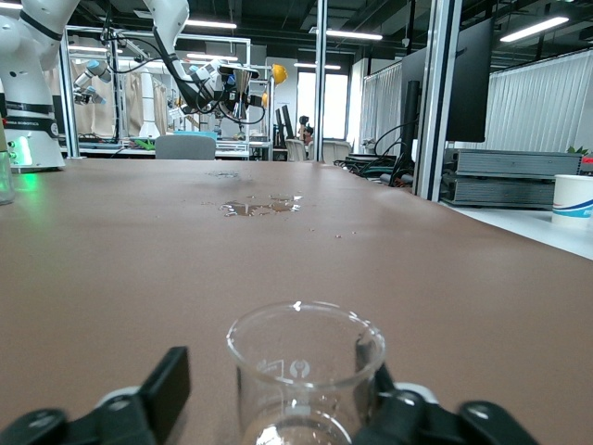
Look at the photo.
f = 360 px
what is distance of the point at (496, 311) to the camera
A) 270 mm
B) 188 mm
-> A
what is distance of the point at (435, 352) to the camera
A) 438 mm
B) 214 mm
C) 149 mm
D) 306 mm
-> B
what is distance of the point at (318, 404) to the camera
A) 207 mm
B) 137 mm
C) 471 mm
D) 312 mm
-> B
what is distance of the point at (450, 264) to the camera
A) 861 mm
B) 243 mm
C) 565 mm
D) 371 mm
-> D
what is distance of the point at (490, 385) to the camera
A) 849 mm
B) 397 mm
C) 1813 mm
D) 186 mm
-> D
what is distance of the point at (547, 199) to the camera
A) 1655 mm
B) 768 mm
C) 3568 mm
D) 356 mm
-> B
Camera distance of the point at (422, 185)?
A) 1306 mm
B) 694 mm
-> B
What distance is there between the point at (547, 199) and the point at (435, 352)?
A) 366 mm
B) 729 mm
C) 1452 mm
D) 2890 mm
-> B
